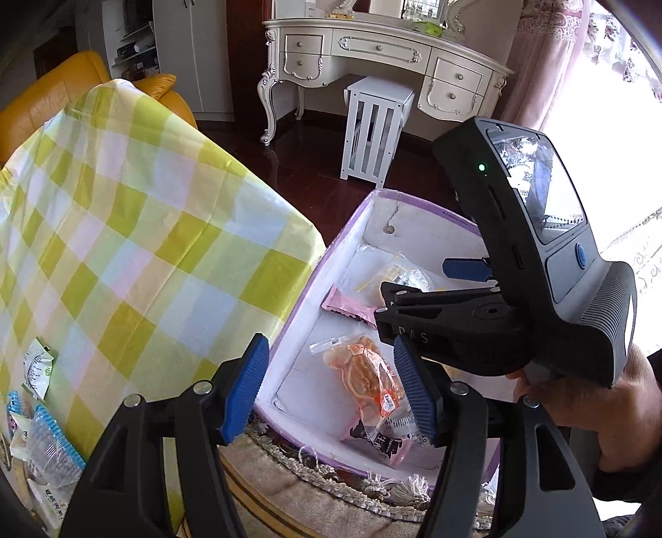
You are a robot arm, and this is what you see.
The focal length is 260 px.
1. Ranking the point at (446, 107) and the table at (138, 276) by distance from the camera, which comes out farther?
the point at (446, 107)
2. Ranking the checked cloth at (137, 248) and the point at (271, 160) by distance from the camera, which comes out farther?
the point at (271, 160)
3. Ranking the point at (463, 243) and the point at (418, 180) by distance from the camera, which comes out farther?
the point at (418, 180)
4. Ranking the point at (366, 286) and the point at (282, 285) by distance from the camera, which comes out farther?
the point at (366, 286)
